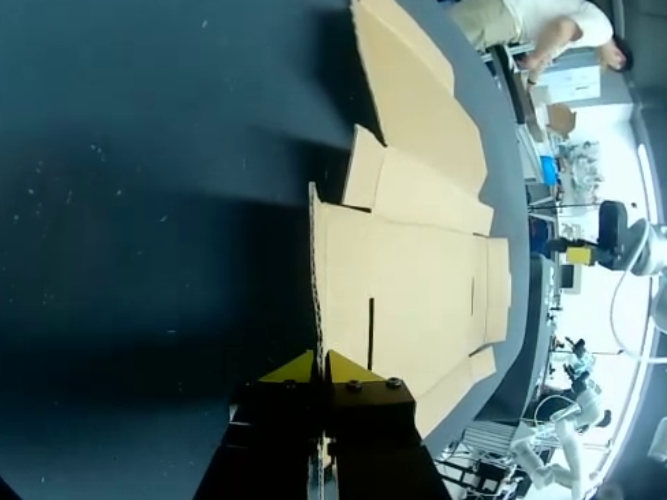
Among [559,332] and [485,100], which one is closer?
[485,100]

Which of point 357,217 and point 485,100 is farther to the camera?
point 485,100

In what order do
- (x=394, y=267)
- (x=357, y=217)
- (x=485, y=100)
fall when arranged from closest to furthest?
(x=357, y=217) → (x=394, y=267) → (x=485, y=100)

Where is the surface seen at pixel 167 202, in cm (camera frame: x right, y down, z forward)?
(-6.1, -1.8, 9.2)

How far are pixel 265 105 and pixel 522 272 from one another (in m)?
0.644

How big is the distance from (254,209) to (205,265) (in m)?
0.032

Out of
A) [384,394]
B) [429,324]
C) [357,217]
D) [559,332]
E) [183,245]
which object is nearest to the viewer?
[384,394]

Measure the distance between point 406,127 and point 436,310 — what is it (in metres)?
0.143

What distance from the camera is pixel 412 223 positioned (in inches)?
7.52

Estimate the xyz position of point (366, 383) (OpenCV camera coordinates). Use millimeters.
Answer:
(11, 41, 82)

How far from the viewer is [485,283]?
12.24 inches

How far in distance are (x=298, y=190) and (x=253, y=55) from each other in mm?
75

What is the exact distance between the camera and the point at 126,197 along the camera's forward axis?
8.1 centimetres

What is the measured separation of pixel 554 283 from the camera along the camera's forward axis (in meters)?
1.494

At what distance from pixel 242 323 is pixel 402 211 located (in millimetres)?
119

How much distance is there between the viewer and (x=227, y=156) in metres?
0.109

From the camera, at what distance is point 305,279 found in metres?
0.135

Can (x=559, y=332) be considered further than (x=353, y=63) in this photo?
Yes

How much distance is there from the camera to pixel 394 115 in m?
0.178

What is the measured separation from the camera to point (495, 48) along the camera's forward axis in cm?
109.1

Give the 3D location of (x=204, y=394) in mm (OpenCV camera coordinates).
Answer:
(-52, 59, 97)

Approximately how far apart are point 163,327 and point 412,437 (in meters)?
0.090

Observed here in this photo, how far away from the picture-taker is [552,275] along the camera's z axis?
1.392 metres
